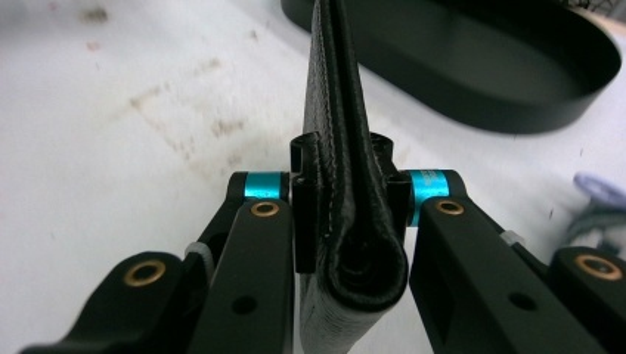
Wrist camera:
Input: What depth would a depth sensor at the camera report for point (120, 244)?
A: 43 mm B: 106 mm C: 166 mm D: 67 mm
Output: C
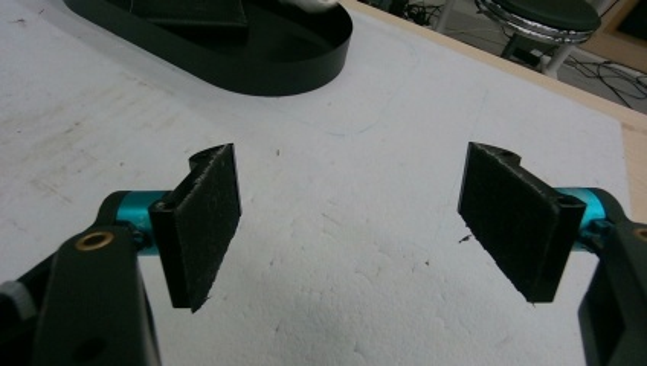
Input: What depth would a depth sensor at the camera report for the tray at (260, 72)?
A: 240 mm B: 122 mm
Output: A
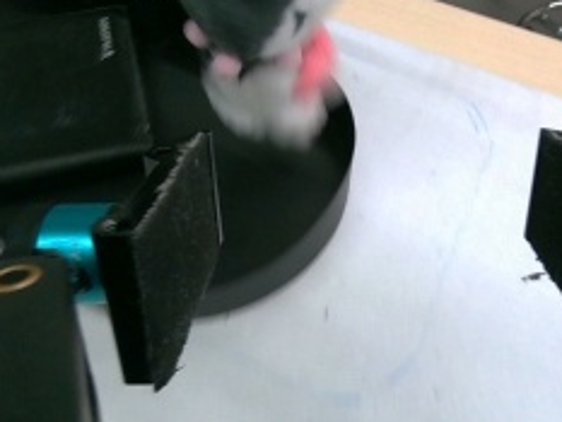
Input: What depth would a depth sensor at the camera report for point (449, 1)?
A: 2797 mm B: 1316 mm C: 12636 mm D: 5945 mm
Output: B
